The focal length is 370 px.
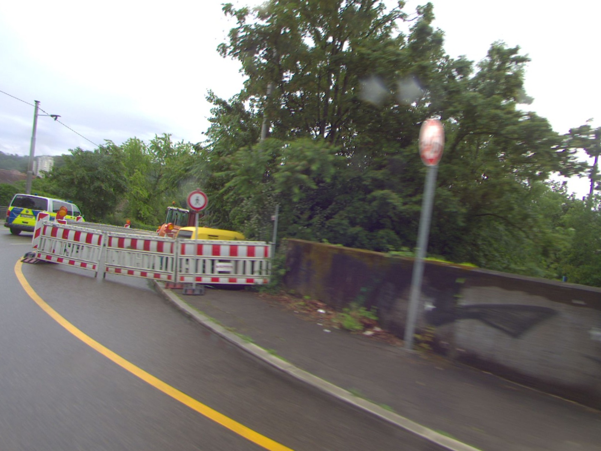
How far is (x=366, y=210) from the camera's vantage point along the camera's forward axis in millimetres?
9105

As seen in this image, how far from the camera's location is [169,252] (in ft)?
28.3

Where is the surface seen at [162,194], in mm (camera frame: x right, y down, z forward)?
(-19126, -4152, 52627)

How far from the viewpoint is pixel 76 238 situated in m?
9.67

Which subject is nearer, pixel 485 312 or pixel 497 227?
pixel 485 312

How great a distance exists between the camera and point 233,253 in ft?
28.4

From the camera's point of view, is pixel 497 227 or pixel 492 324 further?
pixel 497 227

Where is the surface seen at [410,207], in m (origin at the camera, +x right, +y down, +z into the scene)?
(2.80, -0.43, 9.30)

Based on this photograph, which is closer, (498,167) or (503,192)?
(498,167)

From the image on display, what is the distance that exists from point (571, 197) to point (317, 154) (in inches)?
2560

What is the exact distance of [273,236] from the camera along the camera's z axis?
9.28m

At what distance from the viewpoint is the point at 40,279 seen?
318 inches

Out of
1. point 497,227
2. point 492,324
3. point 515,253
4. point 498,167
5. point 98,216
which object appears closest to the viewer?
point 492,324

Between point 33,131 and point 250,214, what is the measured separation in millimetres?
26848

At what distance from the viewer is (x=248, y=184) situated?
9.08 metres

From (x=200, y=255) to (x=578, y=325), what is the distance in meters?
7.12

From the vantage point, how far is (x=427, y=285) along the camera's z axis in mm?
5192

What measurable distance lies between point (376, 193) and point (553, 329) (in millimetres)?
5606

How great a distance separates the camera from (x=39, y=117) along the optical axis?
29.5 m

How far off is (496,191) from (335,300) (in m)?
6.12

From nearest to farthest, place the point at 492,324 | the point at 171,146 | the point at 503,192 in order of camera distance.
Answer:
the point at 492,324 < the point at 503,192 < the point at 171,146

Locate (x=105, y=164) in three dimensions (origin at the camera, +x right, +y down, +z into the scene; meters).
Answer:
(-18.97, -5.74, 37.14)

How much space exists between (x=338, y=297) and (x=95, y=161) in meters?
37.6
